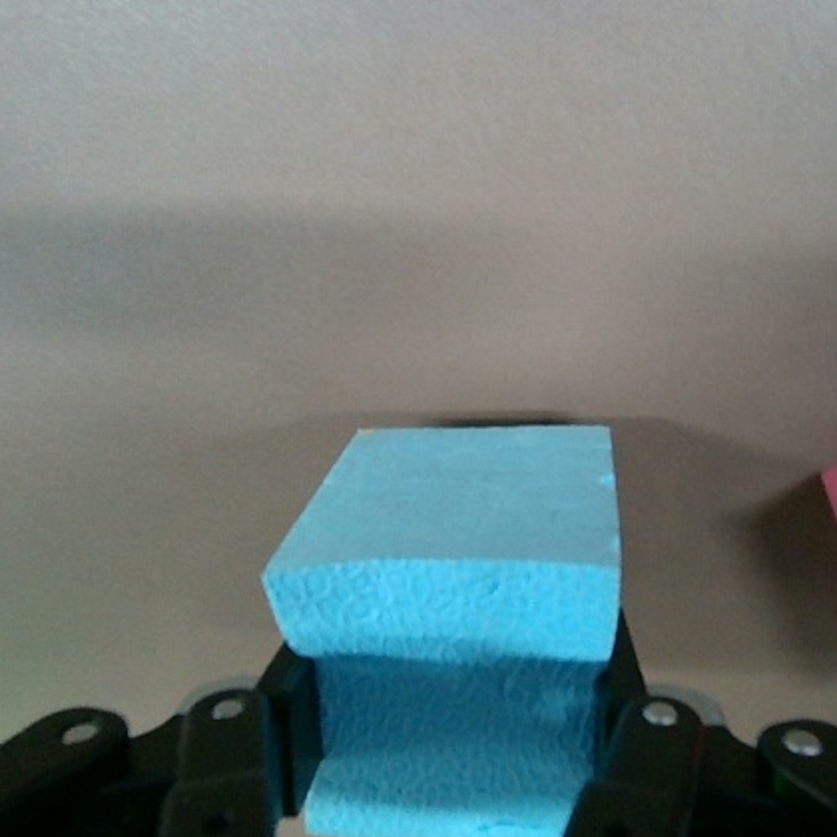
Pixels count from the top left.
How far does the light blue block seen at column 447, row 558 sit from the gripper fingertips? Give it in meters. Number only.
0.053

